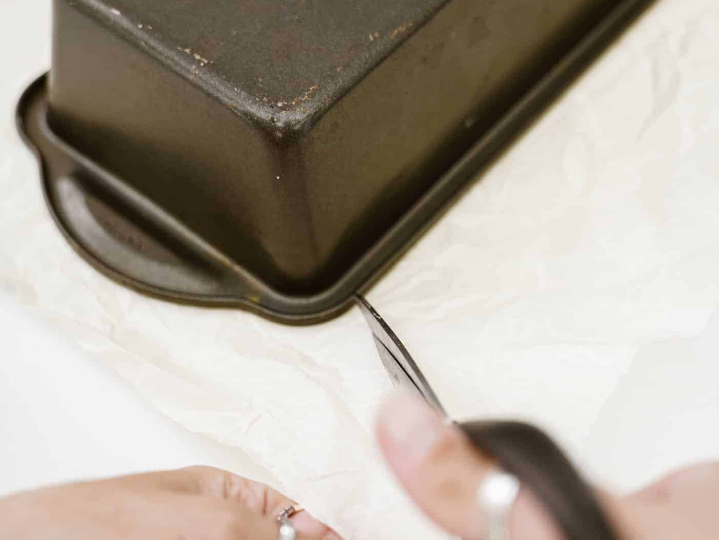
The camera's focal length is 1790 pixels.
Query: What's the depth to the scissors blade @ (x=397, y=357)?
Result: approx. 583 mm
